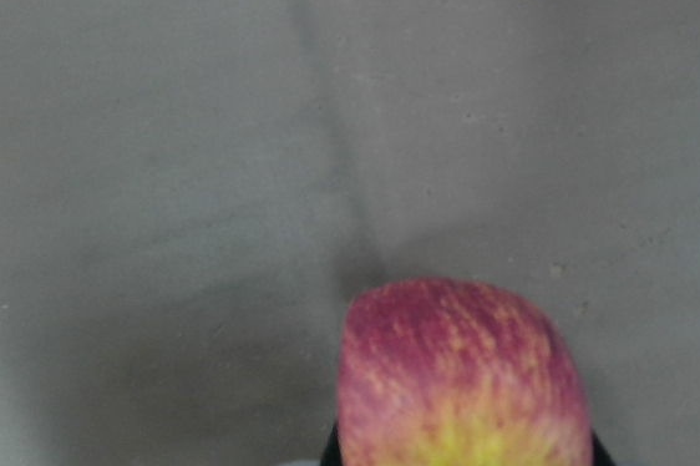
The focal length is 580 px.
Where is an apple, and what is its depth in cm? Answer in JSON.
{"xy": [466, 436], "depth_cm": 10.4}
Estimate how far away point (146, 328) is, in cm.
15.5
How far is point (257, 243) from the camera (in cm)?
15.3
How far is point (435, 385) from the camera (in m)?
0.107
